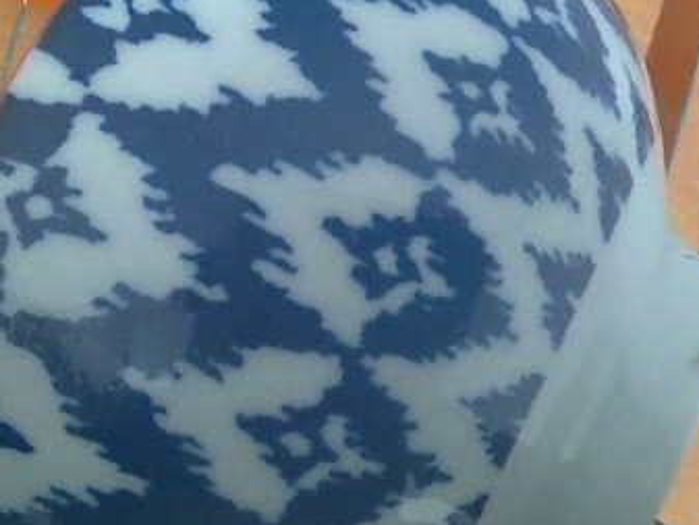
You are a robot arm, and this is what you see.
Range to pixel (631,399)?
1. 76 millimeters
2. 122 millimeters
1
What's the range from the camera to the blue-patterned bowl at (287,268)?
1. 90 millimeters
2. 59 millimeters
2
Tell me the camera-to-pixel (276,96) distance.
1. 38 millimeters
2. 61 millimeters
2
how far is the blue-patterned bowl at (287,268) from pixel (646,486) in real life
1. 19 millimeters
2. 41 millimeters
2
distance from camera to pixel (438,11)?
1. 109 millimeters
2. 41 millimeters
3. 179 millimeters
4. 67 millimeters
4
